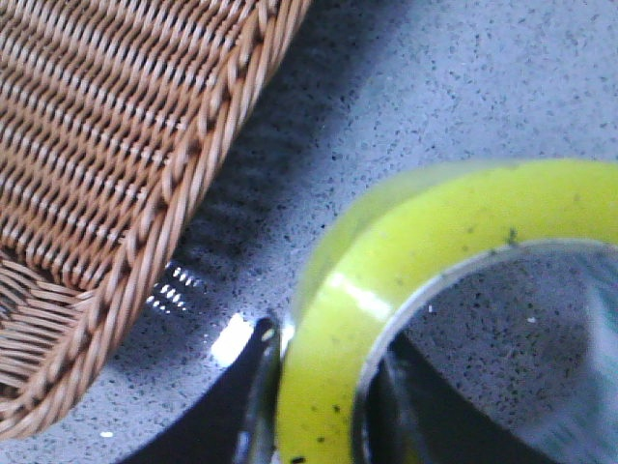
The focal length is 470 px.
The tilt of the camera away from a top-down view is 11°.
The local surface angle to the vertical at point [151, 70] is 88°.
